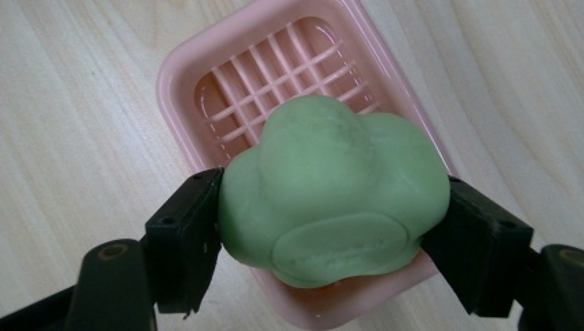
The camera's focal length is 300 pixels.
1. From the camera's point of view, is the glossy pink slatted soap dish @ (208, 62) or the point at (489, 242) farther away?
the glossy pink slatted soap dish @ (208, 62)
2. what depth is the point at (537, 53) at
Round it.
5 inches
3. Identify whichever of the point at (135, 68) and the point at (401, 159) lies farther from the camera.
the point at (135, 68)
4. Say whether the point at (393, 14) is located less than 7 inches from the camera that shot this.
yep
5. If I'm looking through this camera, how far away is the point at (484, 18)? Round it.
5 inches
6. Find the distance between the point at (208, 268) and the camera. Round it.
3 inches
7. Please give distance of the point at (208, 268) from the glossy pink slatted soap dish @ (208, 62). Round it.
3 inches
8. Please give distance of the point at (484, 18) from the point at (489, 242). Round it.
5 inches
